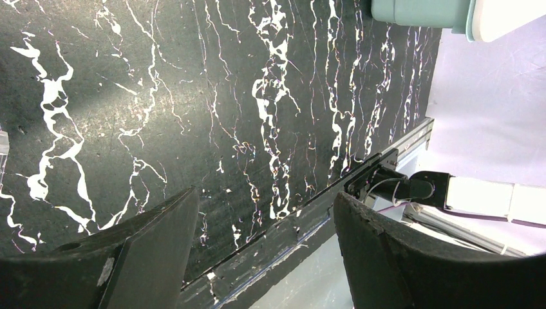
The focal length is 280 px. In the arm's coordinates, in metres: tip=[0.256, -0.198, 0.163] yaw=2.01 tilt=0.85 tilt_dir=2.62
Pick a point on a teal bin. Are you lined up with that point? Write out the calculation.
Teal bin: at (420, 14)
Spot straight below the gripper: (153, 126)
Error right in the picture: about 0.306 m
Error up in the picture: about 0.098 m
Picture right, in the arm's axes = (cos(yaw), sin(yaw)) = (cos(2.01), sin(2.01)) = (-0.425, 0.905)
Picture up, in the arm's axes = (-sin(yaw), cos(yaw)) = (-0.905, -0.425)
Move = error right * picture right + error up * picture up = 0.306 * (-0.425, 0.905) + 0.098 * (-0.905, -0.425) = (-0.219, 0.235) m
New position = tip + move = (0.256, -0.198) + (-0.219, 0.235) = (0.037, 0.037) m
Length of the move = sqrt((-0.219)^2 + 0.235^2) = 0.321 m
Lined up (within 0.02 m)? 0.321 >= 0.02, so no
